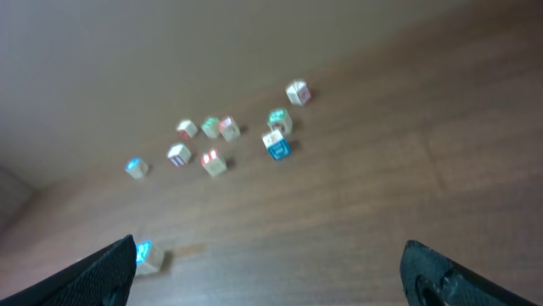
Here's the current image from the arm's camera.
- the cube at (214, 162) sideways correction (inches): left: 3.6
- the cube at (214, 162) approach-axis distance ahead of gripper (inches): 13.1
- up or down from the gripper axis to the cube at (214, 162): down
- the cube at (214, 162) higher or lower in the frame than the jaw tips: higher
